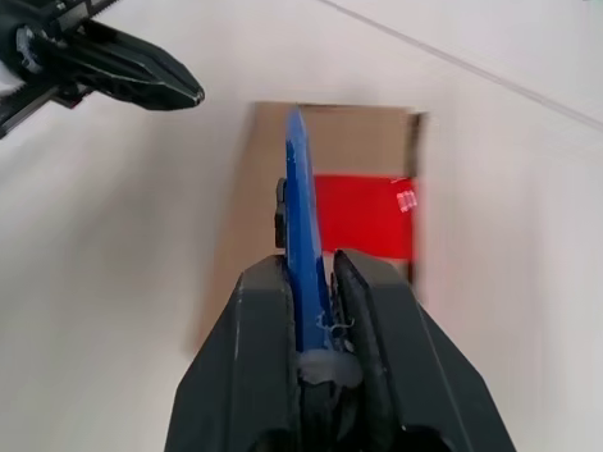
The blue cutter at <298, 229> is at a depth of 3.8 inches.
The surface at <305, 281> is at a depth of 3.3 inches.
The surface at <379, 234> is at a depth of 9.5 inches.
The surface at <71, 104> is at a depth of 10.8 inches.
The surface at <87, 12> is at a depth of 9.8 inches.
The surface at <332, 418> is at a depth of 2.5 inches.
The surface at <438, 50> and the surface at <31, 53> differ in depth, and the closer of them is the surface at <31, 53>.
